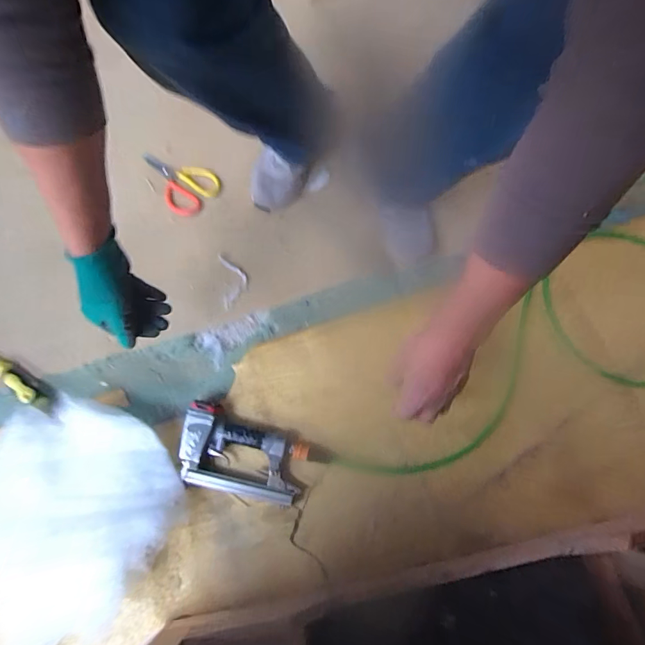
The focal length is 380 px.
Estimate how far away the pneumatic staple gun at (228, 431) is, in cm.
61.6
